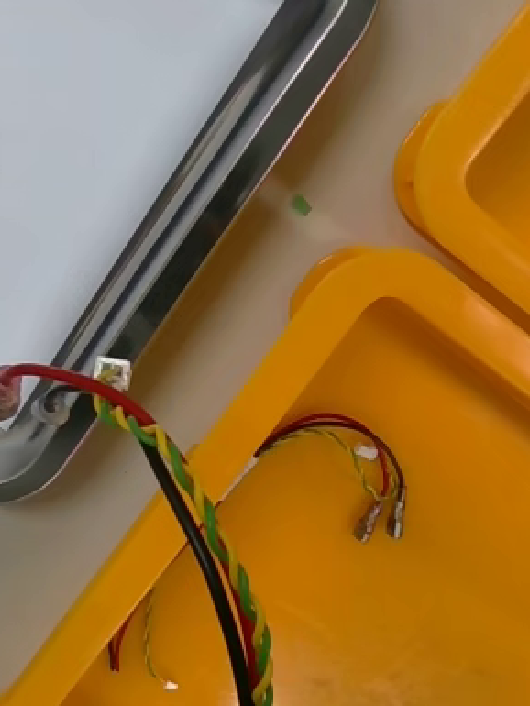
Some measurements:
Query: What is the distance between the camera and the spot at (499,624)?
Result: About 32.4cm
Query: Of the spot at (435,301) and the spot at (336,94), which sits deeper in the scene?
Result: The spot at (336,94)
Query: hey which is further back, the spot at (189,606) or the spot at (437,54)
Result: The spot at (189,606)
